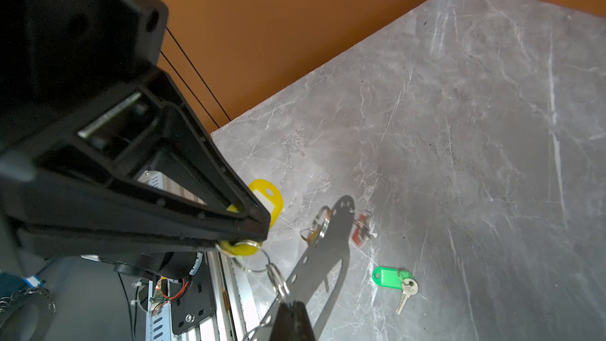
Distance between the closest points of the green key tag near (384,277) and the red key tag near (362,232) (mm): 35 millimetres
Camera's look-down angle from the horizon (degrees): 52 degrees
